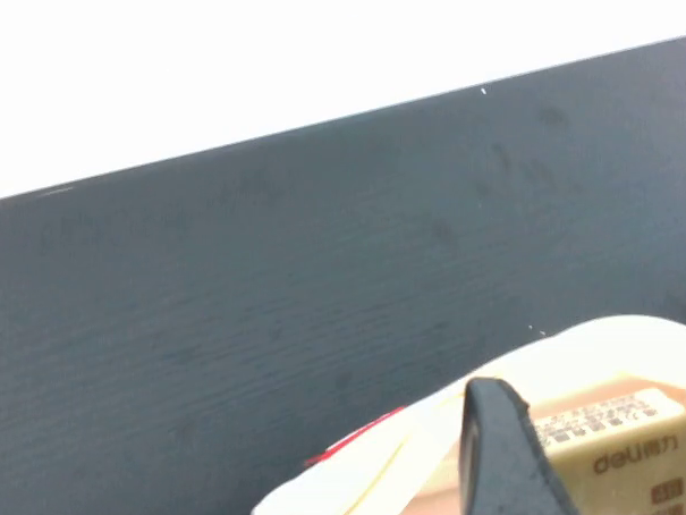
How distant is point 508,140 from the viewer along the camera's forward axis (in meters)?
0.410

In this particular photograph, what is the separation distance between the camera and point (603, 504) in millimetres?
105

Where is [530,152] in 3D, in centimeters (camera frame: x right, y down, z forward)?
(11.0, -6.2, 40.8)

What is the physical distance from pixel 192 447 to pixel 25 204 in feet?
0.492

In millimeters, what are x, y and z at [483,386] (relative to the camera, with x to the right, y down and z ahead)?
(22, 21, 110)

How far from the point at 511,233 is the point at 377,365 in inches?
4.43

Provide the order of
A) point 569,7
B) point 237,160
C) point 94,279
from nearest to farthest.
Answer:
point 94,279
point 237,160
point 569,7

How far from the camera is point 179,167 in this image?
0.364 meters

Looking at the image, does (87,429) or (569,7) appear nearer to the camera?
(87,429)

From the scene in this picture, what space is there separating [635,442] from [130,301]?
257 millimetres

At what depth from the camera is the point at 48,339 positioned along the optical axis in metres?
0.303

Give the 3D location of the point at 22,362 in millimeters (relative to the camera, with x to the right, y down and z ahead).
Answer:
(-139, 45, 297)

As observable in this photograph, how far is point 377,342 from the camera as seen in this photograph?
327 millimetres

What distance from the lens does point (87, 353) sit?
30.3 centimetres

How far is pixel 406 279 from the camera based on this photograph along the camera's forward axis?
0.347 m

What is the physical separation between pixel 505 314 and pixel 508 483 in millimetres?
272

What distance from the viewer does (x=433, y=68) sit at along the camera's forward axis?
0.434 m

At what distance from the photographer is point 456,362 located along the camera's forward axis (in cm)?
32.7

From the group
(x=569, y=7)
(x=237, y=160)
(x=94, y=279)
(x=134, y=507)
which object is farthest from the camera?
(x=569, y=7)

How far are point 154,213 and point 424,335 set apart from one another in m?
0.148

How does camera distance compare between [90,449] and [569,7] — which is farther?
[569,7]

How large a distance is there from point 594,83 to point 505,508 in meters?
0.425

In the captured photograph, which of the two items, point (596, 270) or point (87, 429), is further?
point (596, 270)
